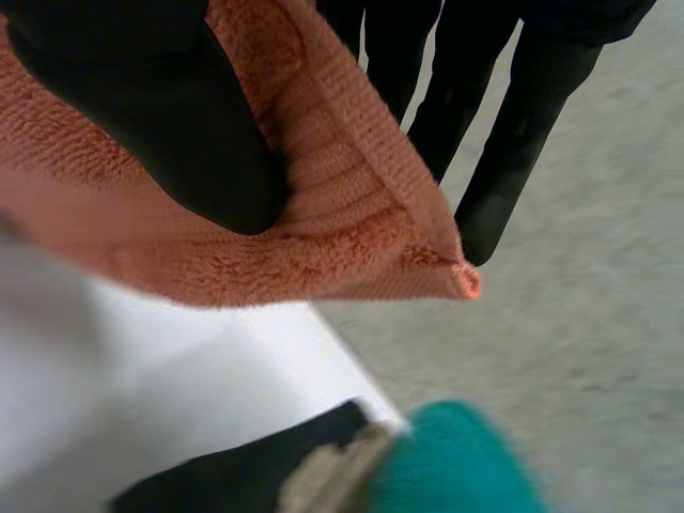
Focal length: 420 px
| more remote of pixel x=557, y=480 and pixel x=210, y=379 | Pixel x=557, y=480. |
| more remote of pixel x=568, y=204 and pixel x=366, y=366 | Pixel x=366, y=366. |
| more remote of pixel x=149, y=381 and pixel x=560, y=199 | Pixel x=560, y=199. |
